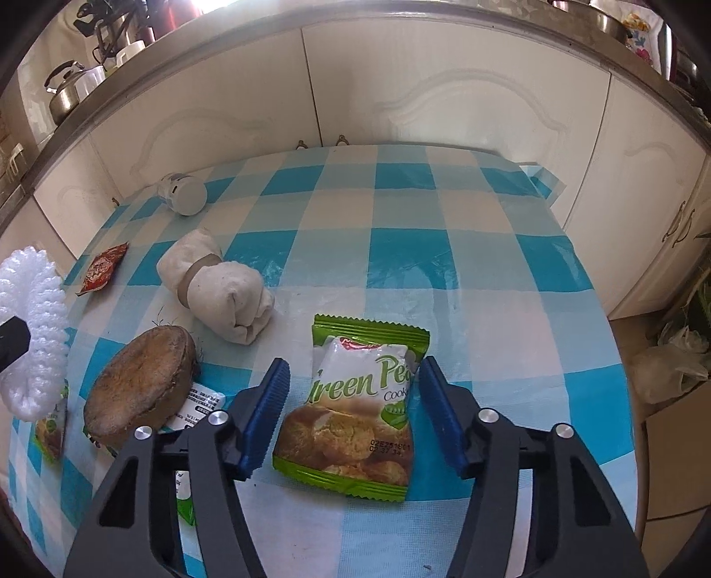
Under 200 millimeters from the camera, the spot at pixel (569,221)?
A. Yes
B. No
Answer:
B
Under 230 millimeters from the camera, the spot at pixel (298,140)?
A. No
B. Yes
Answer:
A
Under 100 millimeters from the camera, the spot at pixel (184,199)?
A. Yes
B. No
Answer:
B
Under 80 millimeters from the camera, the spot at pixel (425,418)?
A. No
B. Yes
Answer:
A
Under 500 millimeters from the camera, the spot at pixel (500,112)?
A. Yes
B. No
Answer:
A
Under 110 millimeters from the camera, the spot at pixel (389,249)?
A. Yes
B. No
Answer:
B
